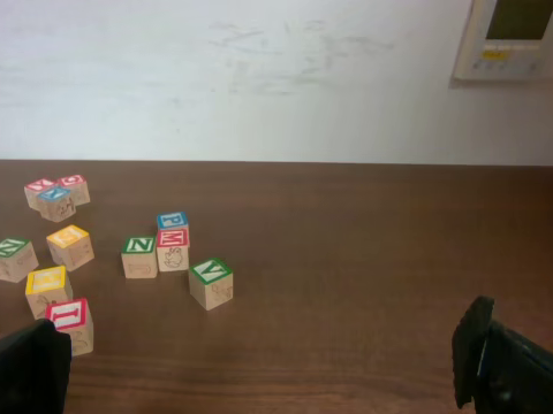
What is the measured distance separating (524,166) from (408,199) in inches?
11.40

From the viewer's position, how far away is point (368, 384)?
0.917 feet

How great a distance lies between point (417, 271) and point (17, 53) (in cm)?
60.8

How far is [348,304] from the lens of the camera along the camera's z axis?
0.352 m

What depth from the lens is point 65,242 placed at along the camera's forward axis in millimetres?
350

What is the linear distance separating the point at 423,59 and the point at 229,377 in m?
0.526

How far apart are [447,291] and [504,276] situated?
0.245ft

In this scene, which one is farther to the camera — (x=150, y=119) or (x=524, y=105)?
(x=524, y=105)

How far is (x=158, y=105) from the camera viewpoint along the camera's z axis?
56.7 centimetres

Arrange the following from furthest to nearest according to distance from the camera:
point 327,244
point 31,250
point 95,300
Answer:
point 327,244 > point 31,250 > point 95,300

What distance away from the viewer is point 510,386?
78 millimetres

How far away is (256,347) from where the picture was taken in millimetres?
298

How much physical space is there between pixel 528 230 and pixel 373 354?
316 millimetres

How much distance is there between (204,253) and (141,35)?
33.9cm

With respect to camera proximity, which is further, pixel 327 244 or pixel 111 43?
pixel 111 43

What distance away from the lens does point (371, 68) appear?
57.4 cm

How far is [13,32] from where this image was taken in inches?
19.49

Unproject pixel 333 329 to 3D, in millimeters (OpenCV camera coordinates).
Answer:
(48, 104, 323)

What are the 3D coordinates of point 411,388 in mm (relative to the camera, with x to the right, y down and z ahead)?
(98, 132, 280)

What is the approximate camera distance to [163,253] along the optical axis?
1.177 ft

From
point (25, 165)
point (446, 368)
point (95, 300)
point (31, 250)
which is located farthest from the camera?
point (25, 165)

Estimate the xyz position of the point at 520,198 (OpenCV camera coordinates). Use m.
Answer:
(0.351, -0.013, 0.573)

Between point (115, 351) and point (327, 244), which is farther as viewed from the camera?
point (327, 244)
